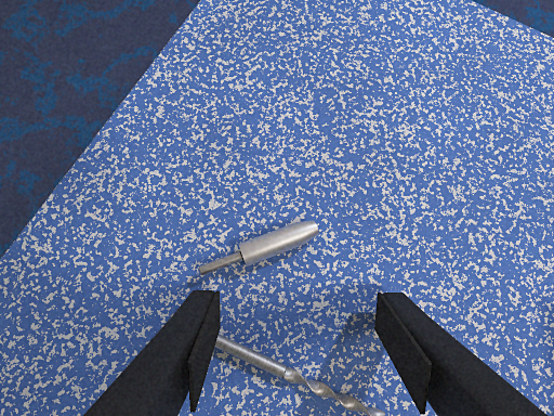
excess range of point column 550, row 17 relative to point column 510, row 192 ... 877 millimetres
camera-to-plug seen at column 266, row 246 distance ... 120 millimetres
true distance the plug seen at column 266, row 246 to point column 237, row 351 ... 41 millimetres
farther from lens, point column 282, row 362 or point column 379, row 98 ... point column 379, row 98
straight-line distance point column 388, row 196 to point column 282, row 362 ... 83 millimetres
far object point column 237, row 351 vs point column 388, row 196 ... point column 388, row 196
